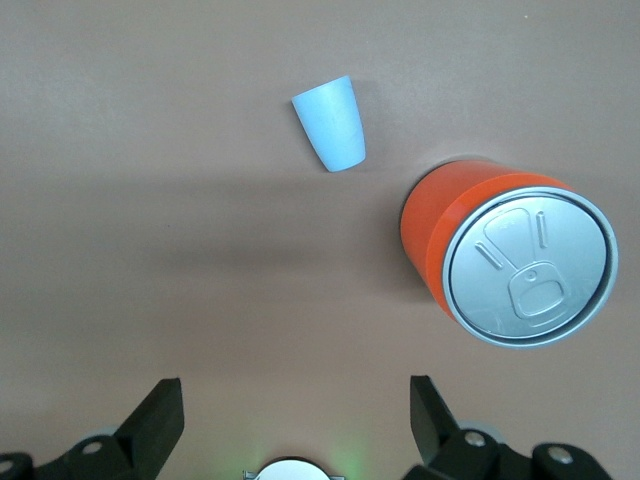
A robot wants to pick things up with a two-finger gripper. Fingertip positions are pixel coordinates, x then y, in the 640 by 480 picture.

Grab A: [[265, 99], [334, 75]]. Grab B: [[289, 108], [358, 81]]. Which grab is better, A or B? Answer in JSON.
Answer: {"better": "B", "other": "slips"}

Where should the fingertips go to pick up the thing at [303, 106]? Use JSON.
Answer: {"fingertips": [[289, 107], [360, 92]]}

